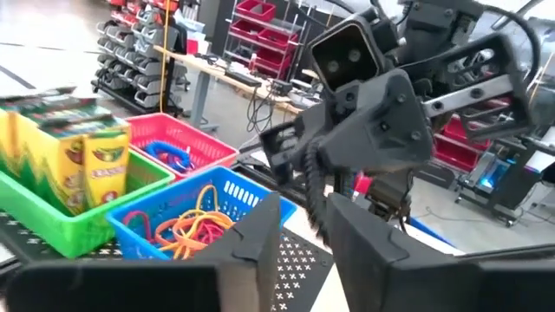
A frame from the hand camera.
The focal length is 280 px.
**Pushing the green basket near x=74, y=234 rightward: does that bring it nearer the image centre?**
yes

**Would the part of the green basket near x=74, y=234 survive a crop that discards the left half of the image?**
no

